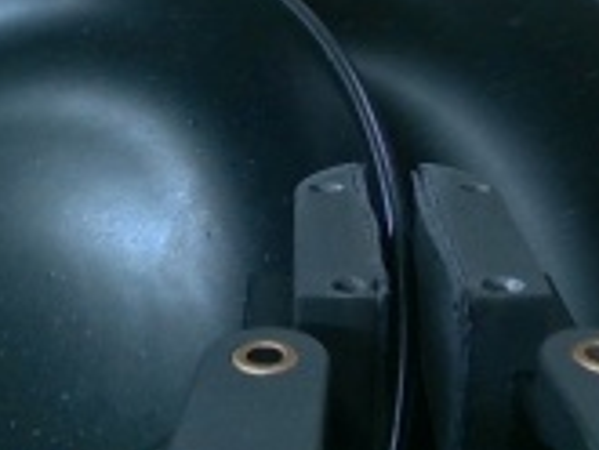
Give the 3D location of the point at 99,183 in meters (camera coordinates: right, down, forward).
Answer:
(-0.045, -0.010, 0.180)

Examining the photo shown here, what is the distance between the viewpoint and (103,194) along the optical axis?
0.179 metres

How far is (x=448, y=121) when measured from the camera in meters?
0.143

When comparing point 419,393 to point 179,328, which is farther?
point 179,328

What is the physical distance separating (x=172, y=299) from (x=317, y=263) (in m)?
0.085

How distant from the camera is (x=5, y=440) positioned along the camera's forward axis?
6.49 inches

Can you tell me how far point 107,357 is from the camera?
6.45 inches

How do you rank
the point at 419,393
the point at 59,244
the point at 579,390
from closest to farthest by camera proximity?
the point at 579,390 → the point at 419,393 → the point at 59,244

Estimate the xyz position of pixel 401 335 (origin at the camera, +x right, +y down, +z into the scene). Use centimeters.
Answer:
(1.2, 1.2, 9.0)

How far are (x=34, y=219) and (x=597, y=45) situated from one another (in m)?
0.129

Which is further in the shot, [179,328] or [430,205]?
[179,328]

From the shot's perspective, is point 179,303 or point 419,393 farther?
point 179,303

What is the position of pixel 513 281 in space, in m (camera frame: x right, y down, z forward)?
(0.021, 0.005, 0.076)

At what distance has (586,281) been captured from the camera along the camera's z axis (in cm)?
10.7

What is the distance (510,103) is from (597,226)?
0.031m

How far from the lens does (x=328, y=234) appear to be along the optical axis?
8.7cm

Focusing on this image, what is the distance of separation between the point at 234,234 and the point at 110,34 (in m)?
0.063

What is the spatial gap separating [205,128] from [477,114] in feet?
0.195

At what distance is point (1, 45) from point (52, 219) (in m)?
0.049

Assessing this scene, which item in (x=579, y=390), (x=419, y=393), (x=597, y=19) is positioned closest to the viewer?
(x=579, y=390)

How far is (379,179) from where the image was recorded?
105 millimetres

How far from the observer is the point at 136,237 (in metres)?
0.171

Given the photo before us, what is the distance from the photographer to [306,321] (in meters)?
0.077
